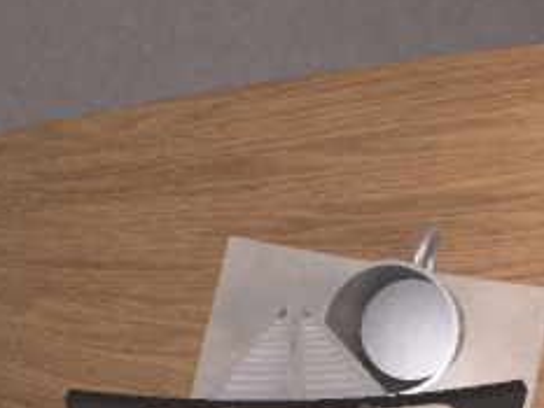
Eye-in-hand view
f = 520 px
At what distance from the camera does the mug located at (400,318) appear, in centimetres? Just the number.
Answer: 39.6
For this image, is point (94,176) less than 40 cm away from the camera? Answer yes or no.
Answer: No
point (274,169) further than 26 cm from cam
Answer yes or no.
Answer: Yes
